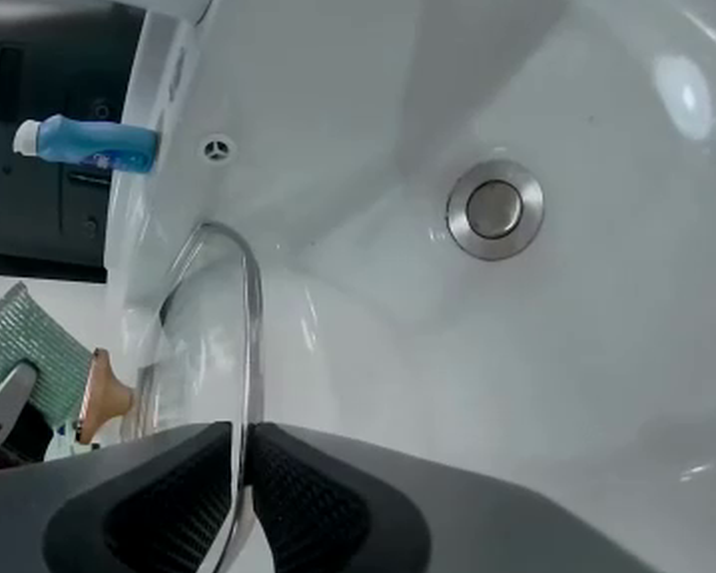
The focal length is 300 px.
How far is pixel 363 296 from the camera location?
23.4 cm

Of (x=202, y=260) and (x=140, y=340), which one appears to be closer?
(x=202, y=260)

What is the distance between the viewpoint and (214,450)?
84 mm

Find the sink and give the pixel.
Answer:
(575, 418)

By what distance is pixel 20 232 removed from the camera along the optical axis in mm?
331

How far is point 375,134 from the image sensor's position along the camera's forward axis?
0.195m

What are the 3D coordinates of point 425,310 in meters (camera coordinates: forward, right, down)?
(0.209, 0.045, 0.016)

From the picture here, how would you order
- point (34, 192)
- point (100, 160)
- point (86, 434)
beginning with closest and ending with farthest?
point (86, 434) < point (100, 160) < point (34, 192)

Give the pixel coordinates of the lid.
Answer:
[218,338]

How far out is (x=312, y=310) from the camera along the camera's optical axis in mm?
257

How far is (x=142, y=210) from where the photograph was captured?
0.739ft

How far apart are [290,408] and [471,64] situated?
0.909ft

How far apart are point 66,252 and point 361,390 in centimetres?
63.8

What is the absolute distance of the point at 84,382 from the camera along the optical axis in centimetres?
20.1

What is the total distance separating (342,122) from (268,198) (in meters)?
0.082

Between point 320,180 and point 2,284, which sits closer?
point 320,180

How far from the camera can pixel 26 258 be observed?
0.377 m

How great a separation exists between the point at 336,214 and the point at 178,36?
0.183 m

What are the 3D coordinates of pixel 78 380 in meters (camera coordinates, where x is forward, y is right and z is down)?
(0.196, -0.253, 0.097)
